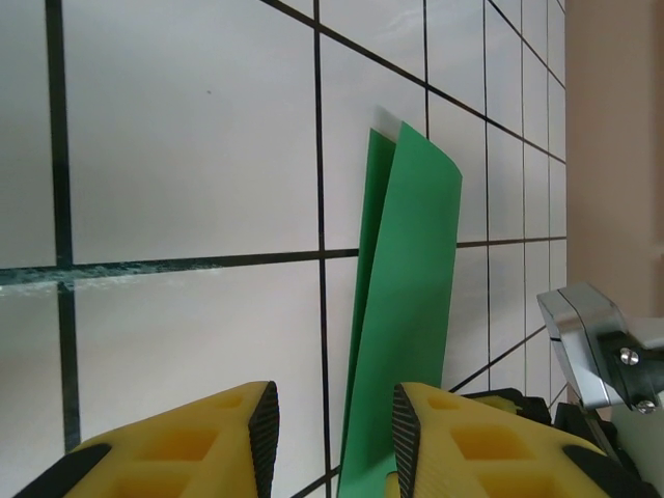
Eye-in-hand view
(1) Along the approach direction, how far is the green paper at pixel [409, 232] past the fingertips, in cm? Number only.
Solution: 14.1
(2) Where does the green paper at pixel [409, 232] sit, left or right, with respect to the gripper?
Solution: right
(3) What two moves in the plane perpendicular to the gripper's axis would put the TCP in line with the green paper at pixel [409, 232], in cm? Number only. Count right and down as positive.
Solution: [4.2, 2.0]
